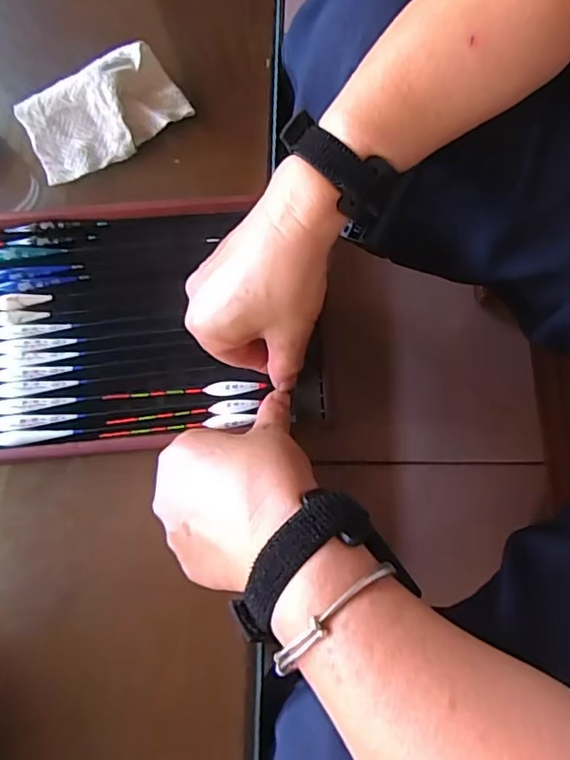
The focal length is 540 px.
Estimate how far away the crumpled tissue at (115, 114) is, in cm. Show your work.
Edges: (34, 153), (170, 77)
True size ≈ 12.7 cm
Apparent size = √((170 - 34)² + (153 - 77)²) = 156 px
Depth = focal length × true size / apparent size = 540 × 12.7 / 156 = 44.0 cm
